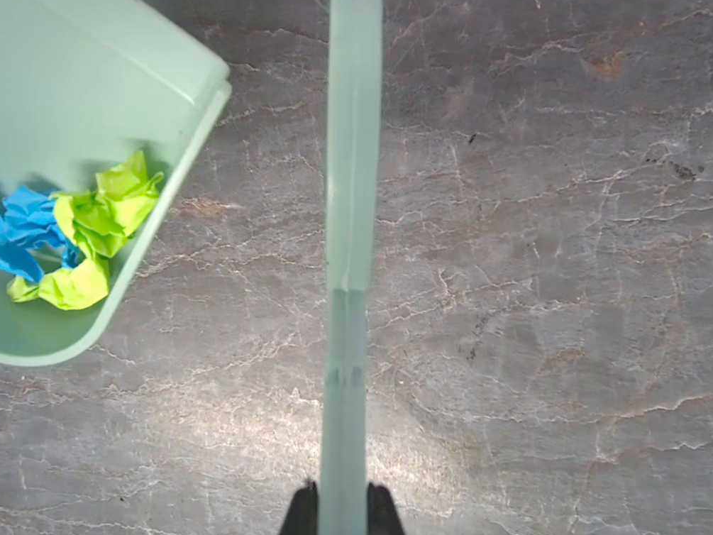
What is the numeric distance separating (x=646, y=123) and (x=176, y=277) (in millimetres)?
284

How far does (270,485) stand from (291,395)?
57 mm

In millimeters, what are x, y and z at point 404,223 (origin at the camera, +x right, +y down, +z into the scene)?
(28, -25, 279)

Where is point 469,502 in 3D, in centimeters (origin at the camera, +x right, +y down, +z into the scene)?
(6.5, 12.7, 28.7)

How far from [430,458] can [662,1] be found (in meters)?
0.265

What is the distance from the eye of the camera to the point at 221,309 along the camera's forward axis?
0.985ft

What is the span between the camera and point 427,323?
0.282 m

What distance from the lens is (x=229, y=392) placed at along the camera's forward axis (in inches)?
11.97

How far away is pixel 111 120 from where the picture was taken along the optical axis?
149 mm

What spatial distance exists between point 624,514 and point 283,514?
19.6cm

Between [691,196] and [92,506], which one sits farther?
[92,506]

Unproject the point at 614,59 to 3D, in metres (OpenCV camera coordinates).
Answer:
(0.136, -0.104, 0.256)

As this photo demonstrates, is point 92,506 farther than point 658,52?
Yes

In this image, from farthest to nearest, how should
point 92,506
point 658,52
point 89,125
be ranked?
point 92,506
point 658,52
point 89,125

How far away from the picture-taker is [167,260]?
0.995 ft

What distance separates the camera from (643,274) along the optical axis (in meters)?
0.263

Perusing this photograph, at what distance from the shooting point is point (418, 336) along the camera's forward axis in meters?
0.283

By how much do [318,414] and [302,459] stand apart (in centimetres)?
2.9

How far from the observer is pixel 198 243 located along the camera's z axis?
0.982ft

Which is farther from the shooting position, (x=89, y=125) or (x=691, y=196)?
(x=691, y=196)

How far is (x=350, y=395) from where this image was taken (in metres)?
0.093

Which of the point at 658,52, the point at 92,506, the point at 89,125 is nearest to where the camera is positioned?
the point at 89,125

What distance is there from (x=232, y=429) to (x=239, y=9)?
0.805 feet
